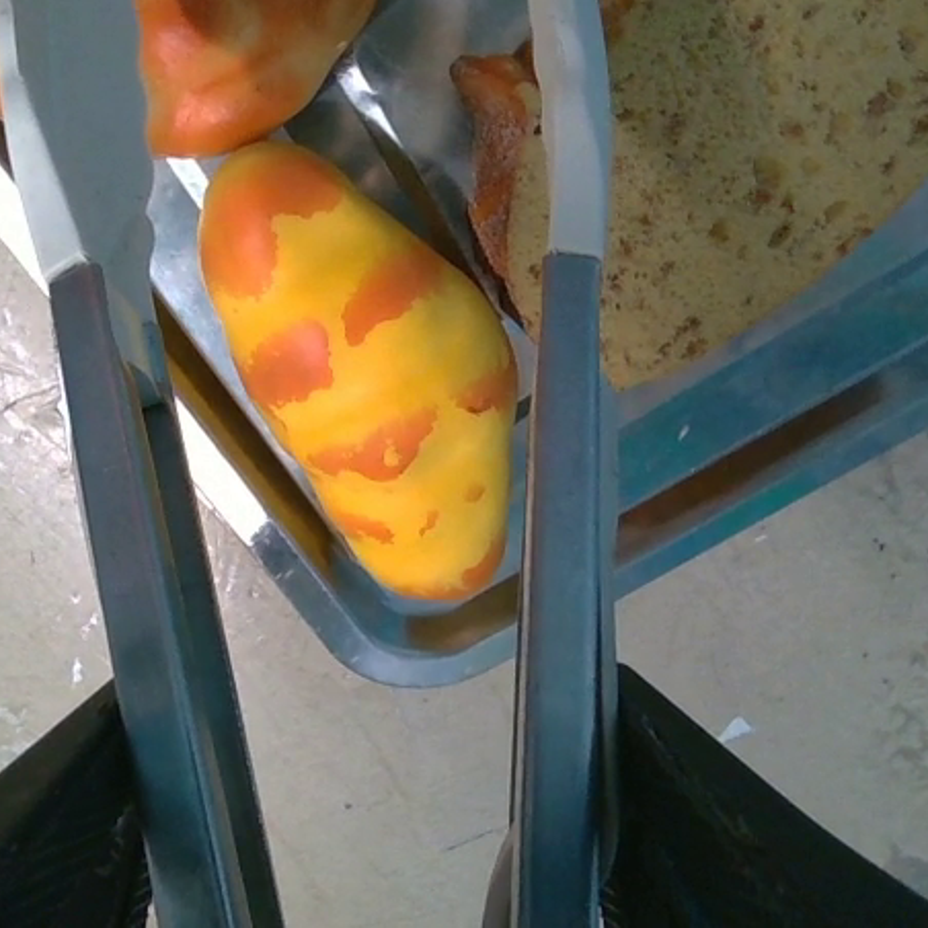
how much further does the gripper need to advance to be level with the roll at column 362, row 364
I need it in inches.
3.6 in
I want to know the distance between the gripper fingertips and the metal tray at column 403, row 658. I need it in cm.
15.0 cm
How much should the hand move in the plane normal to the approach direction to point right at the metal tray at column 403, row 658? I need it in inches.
0.4 in to the right, 3.9 in down
